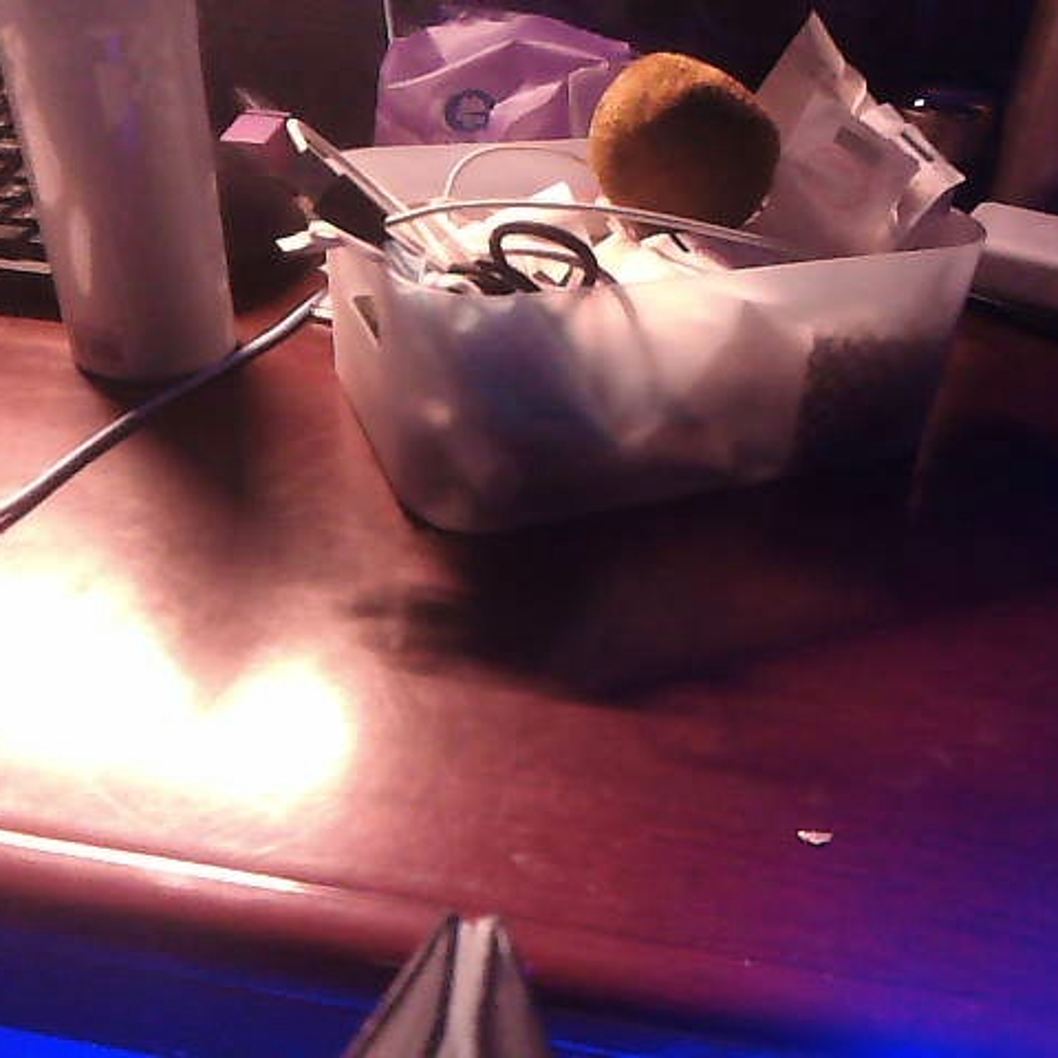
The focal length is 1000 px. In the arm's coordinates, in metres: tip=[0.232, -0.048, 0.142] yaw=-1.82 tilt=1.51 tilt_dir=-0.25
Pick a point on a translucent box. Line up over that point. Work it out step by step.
Translucent box: at (514, 408)
Where the gripper would land: below the picture
Gap right in the picture ≈ -0.007 m
Gap up in the picture ≈ 0.223 m
Picture right, in the arm's axes = (cos(yaw), sin(yaw)) = (cos(-1.82), sin(-1.82)) = (-0.247, -0.969)
Picture up, in the arm's axes = (-sin(yaw), cos(yaw)) = (0.969, -0.247)
Move = gap right × picture right + gap up × picture up = -0.007 × (-0.247, -0.969) + 0.223 × (0.969, -0.247) = (0.218, -0.048) m
Goal = tip + move = (0.232, -0.048) + (0.218, -0.048) = (0.450, -0.096) m
Length of the move = √(0.218² + (-0.048)²) = 0.223 m
Lined up already (within 0.02 m)? 0.223 ≥ 0.02, so no
